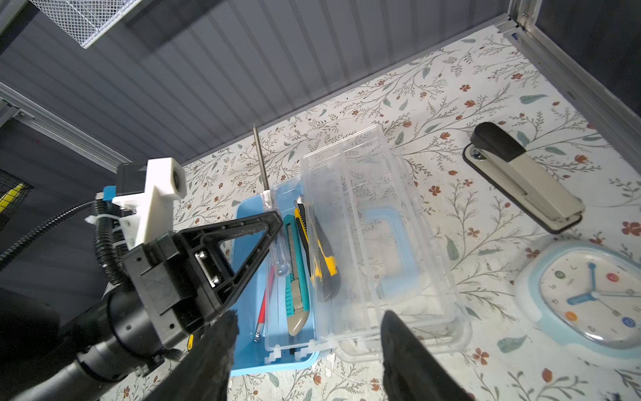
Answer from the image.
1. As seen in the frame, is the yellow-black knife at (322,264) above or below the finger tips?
above
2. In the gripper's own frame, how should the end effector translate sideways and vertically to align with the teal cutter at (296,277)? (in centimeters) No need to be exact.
1 to the left / 15 down
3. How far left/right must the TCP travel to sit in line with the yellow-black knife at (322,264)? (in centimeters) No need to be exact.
2 to the right
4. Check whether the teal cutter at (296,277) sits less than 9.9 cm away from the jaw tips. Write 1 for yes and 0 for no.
0
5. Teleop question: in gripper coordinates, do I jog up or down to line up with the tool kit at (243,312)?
down
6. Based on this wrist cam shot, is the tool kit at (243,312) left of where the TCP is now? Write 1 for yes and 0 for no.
1
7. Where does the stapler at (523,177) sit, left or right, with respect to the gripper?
right
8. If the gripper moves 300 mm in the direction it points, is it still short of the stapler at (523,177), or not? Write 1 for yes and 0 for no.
0
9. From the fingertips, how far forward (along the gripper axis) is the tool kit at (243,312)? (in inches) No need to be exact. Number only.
8
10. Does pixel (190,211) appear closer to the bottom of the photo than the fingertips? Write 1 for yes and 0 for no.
0
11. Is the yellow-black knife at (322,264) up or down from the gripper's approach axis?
down
